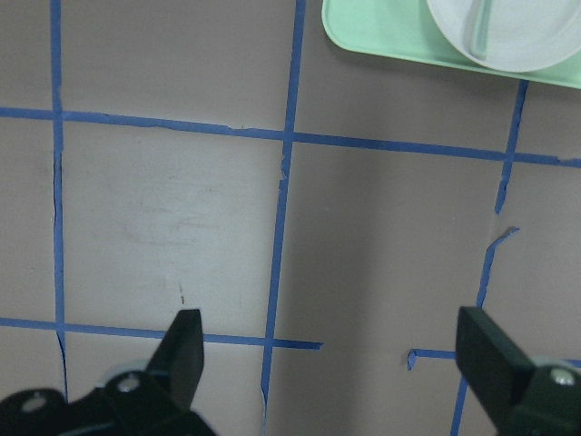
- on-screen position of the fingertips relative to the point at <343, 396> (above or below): above
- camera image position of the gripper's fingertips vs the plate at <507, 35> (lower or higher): lower
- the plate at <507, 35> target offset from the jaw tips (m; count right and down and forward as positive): [0.191, -0.161, 0.308]
